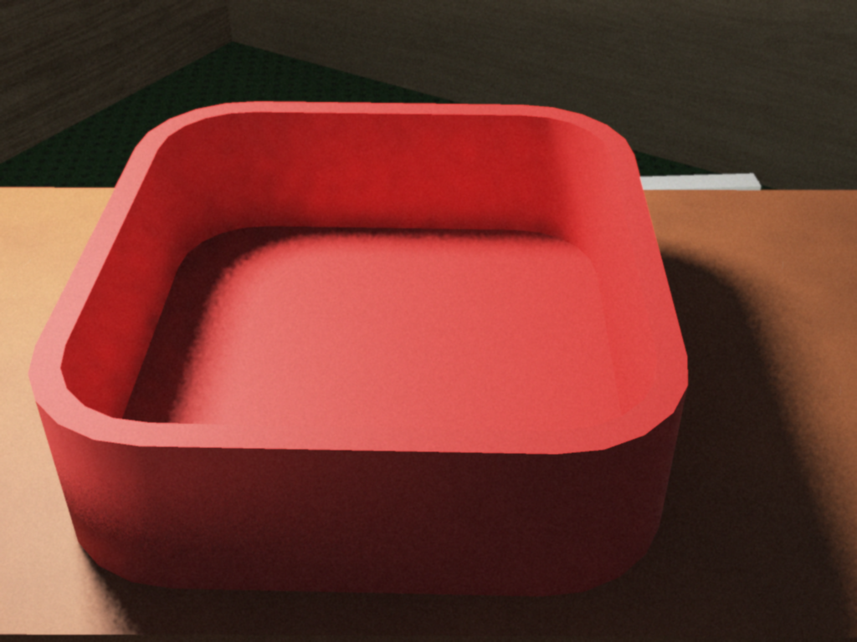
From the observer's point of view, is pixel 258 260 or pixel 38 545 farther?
pixel 258 260

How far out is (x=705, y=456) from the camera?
289 millimetres

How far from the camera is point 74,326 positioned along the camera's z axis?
0.257 m

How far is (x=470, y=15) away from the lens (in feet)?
11.365

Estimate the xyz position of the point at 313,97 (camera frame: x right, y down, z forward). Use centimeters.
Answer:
(-40.2, -78.3, 370.6)

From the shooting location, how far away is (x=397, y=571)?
0.248 meters

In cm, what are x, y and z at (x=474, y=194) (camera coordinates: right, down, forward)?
(1.6, -4.4, 36.5)

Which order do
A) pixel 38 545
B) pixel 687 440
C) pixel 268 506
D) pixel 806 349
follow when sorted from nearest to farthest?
pixel 268 506 → pixel 38 545 → pixel 687 440 → pixel 806 349

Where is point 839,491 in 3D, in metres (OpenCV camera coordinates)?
(0.108, 0.045, 0.279)

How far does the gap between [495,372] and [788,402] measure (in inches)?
3.34

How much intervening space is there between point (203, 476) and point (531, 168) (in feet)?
0.573

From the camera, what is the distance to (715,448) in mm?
291

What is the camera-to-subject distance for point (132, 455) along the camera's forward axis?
22.7 centimetres

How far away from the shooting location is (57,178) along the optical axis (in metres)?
3.259

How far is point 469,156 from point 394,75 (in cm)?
350.5

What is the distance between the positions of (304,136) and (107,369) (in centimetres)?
11.1

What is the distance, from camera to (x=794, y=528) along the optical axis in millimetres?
269

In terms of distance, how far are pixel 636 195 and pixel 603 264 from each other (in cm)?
3.6

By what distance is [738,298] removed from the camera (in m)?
0.347

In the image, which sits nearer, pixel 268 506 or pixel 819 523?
pixel 268 506

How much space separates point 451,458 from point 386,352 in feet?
0.323

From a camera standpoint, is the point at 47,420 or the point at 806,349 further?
the point at 806,349

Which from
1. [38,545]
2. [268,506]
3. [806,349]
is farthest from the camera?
[806,349]
